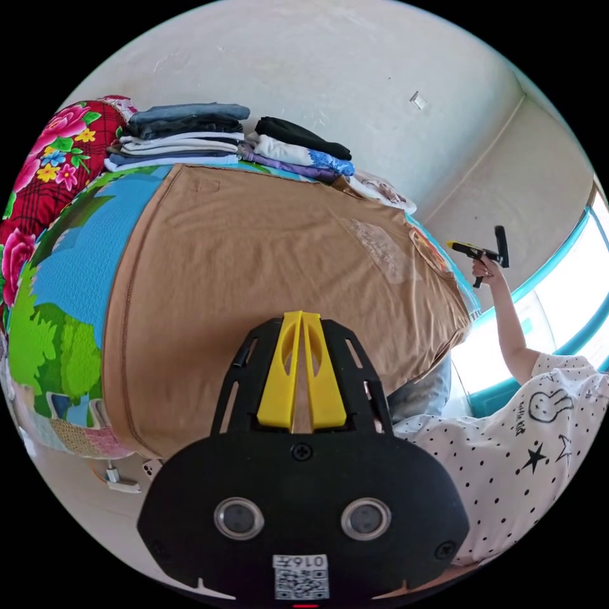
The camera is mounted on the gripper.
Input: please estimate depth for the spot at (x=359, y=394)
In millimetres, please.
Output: 68 millimetres
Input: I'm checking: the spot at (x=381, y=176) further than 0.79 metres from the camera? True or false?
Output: true
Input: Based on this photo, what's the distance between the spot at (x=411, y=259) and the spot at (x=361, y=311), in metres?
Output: 0.361 metres
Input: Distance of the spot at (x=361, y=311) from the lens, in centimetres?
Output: 28.0 centimetres
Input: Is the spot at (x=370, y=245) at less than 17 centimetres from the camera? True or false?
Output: false
